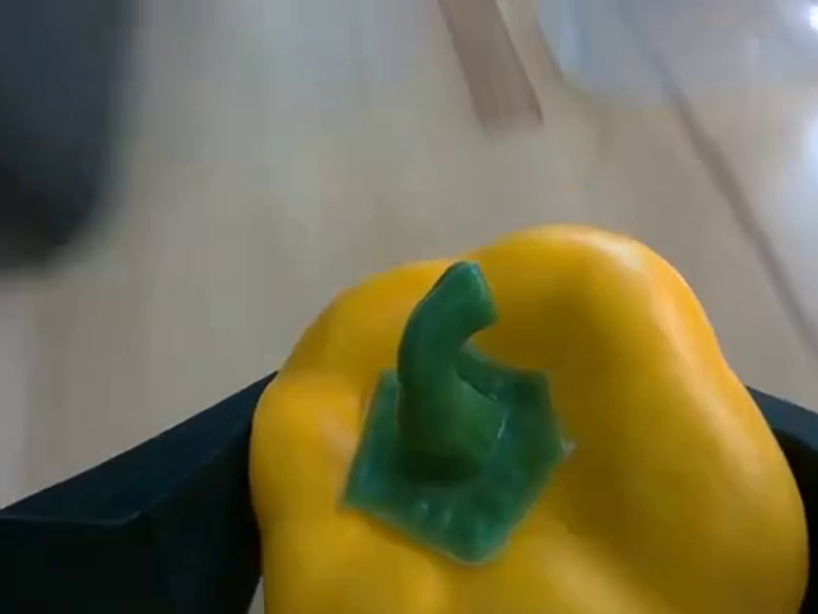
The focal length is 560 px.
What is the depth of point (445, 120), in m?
0.20
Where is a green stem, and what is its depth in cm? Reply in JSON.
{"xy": [449, 418], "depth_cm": 7.1}
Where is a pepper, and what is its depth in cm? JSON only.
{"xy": [525, 469], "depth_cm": 7.1}
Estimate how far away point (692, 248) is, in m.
0.17
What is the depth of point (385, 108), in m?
0.20
